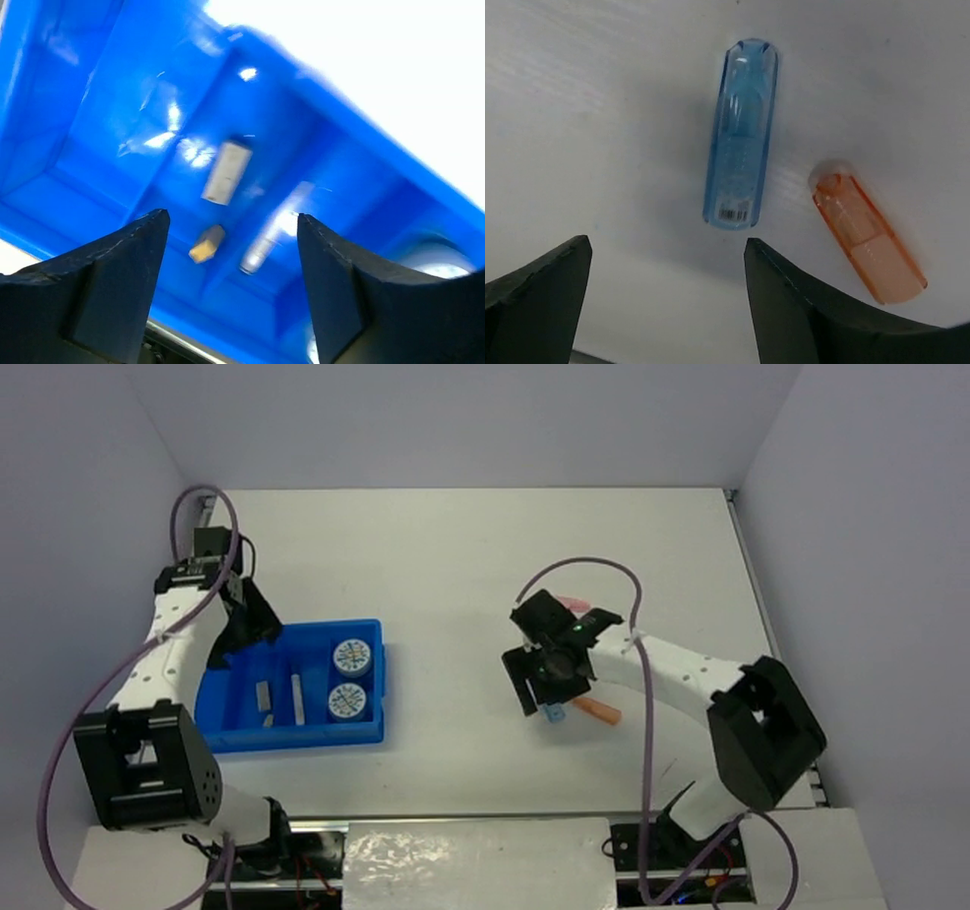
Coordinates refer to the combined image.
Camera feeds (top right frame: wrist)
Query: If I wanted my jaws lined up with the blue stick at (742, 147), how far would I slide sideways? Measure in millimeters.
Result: right by 31 millimeters
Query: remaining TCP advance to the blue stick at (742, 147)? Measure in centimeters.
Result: 3.8 centimeters
